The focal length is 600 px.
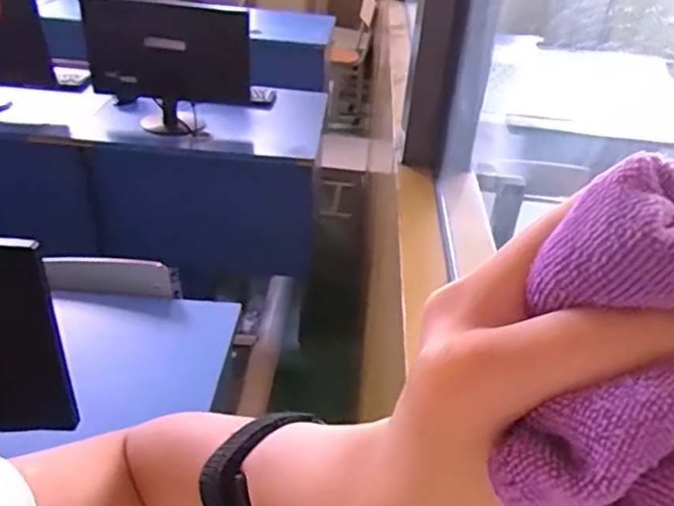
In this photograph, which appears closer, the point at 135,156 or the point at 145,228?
the point at 135,156

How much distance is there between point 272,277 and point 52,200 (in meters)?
0.711

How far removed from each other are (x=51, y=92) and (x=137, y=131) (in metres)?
0.315

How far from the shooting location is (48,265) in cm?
109.6

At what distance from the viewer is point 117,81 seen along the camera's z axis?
5.534 ft

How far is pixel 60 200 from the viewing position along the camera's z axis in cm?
179.3

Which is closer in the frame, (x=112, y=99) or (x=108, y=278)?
(x=108, y=278)

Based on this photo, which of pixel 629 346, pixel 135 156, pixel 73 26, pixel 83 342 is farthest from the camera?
pixel 73 26

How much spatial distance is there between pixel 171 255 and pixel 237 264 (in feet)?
0.703

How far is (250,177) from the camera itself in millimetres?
1725

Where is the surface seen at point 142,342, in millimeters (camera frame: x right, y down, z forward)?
(-337, 157, 1055)

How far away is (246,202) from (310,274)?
374 mm

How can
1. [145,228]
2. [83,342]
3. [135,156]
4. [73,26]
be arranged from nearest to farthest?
1. [83,342]
2. [135,156]
3. [145,228]
4. [73,26]

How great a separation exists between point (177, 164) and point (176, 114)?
0.478 ft

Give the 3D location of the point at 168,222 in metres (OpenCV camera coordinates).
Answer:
(-0.522, -0.093, 1.891)

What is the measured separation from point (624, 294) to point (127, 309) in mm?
1057

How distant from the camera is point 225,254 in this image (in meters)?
2.009

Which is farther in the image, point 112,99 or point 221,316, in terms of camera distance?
point 112,99

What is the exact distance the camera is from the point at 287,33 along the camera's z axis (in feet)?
8.583

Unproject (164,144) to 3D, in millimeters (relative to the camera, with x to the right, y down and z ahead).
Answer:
(-473, -298, 1680)

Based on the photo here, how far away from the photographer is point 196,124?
1831 millimetres

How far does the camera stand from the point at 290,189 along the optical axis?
5.838ft

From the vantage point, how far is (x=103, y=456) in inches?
11.69
